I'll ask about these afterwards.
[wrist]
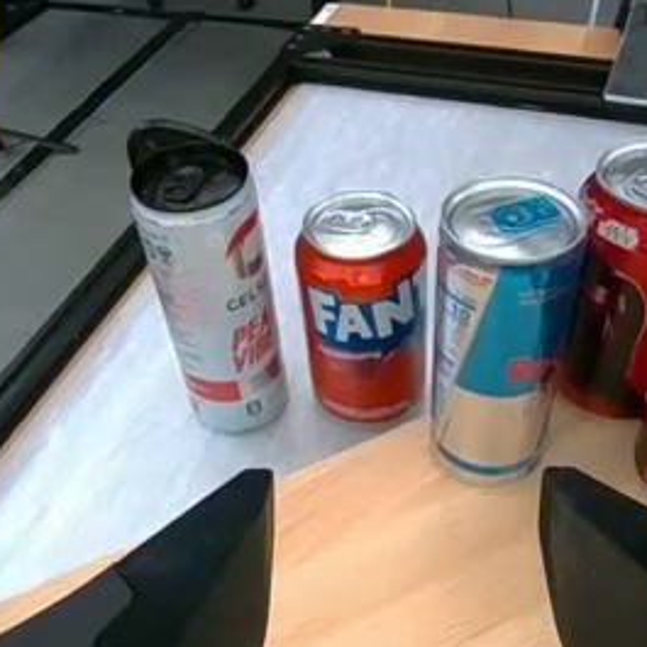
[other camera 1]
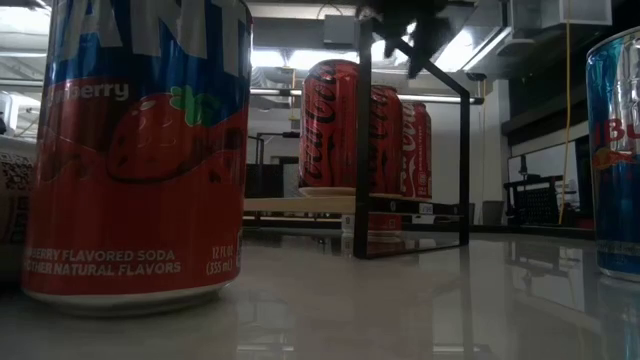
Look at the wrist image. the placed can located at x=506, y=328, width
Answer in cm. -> around 5.2 cm
